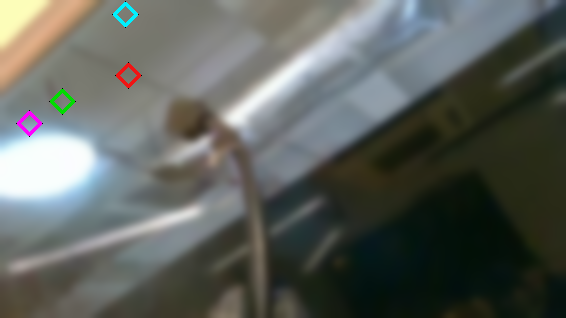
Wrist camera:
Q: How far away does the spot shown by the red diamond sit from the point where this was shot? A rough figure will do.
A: about 961 mm
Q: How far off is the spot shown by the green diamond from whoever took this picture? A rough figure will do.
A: about 990 mm
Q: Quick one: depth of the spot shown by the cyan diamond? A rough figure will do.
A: about 903 mm
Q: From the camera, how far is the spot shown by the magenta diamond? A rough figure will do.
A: about 1018 mm
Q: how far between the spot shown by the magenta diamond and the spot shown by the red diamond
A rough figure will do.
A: about 231 mm
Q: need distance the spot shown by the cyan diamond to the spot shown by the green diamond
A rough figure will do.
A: about 219 mm
